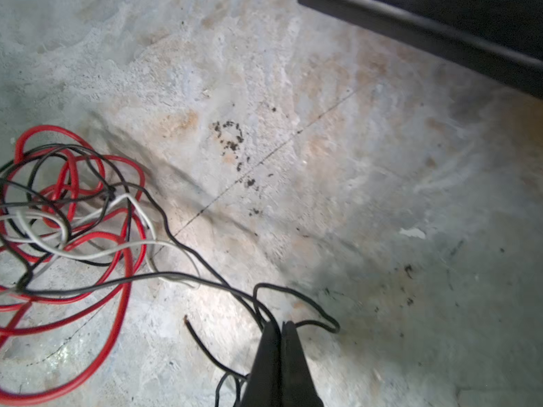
the surface at (77, 360) z-depth ... 152 millimetres
camera range to the surface at (381, 82) ... 117 millimetres
direct distance the surface at (363, 188)–the surface at (48, 262) ... 205 millimetres
straight-line distance the surface at (381, 82) to the surface at (77, 360) ... 237 millimetres
straight-line distance the surface at (39, 134) to the surface at (6, 304) ... 111 millimetres
the surface at (459, 261) depth from viewpoint ... 105 millimetres
the surface at (48, 262) depth from viewpoint ... 161 millimetres
distance camera to the surface at (363, 188) ... 116 millimetres
